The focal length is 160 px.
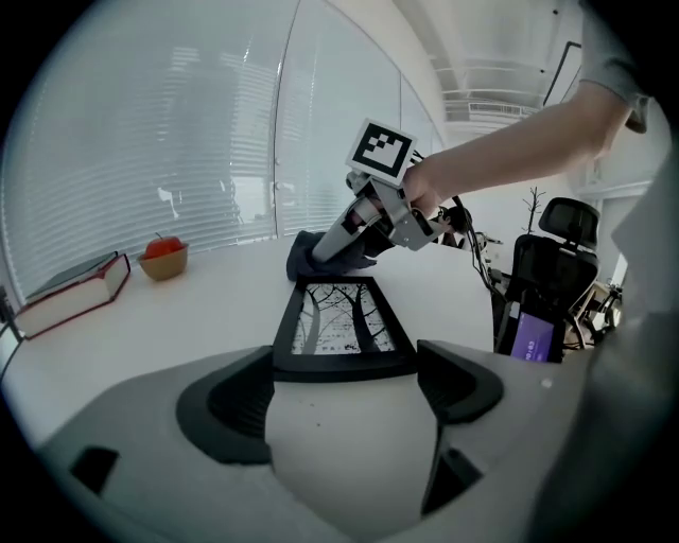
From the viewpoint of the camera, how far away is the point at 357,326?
0.153 m

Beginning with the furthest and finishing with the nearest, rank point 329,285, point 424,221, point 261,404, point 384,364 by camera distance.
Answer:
point 329,285 > point 424,221 > point 384,364 > point 261,404

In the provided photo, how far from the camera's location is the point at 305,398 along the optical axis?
0.301 ft

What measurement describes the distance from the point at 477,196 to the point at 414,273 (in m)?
2.649

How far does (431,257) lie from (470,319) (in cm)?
28.2

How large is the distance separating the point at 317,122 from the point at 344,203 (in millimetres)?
403

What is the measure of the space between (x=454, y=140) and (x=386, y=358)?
332.8 cm

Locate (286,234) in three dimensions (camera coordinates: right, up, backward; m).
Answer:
(-0.220, 0.136, -0.622)

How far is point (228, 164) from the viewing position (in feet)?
1.293

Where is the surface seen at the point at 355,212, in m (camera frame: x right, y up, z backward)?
(0.017, 0.066, -0.182)

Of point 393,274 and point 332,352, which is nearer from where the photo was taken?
point 332,352

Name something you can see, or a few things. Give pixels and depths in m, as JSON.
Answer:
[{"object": "cloth", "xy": [307, 257], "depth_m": 0.229}]

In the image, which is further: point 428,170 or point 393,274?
point 393,274

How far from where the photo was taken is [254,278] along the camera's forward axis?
0.843 ft

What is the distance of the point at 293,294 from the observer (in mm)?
193

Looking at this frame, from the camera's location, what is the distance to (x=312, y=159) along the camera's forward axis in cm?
59.2

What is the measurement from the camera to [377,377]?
0.345ft

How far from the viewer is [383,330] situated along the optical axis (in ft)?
0.482
